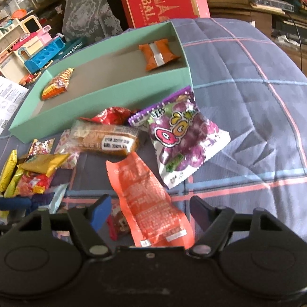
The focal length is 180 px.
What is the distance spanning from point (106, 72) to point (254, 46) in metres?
0.349

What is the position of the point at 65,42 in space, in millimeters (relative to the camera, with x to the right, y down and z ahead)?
(-644, -830, 995)

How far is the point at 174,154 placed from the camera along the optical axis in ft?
0.642

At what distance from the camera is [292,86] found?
0.218m

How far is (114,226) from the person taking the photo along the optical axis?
0.581 feet

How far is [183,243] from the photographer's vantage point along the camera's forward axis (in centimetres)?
13.0

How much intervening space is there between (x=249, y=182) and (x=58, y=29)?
1496mm

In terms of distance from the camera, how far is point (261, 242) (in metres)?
0.052

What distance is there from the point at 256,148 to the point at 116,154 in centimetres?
17.3

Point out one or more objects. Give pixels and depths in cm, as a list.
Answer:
- small red packet (117,224): 17.6 cm
- bed (249,118): 20.5 cm
- flat orange sachet (148,201): 16.8 cm

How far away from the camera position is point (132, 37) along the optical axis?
36.4 centimetres

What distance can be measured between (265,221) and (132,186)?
13.5cm

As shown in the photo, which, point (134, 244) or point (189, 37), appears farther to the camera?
point (189, 37)

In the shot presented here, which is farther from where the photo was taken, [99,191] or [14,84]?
[14,84]

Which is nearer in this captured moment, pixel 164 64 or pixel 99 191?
pixel 99 191

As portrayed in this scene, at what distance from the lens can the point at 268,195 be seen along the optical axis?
15.1cm

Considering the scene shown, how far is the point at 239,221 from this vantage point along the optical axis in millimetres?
78

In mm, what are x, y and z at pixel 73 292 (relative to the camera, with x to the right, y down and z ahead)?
(-22, 38, 33)
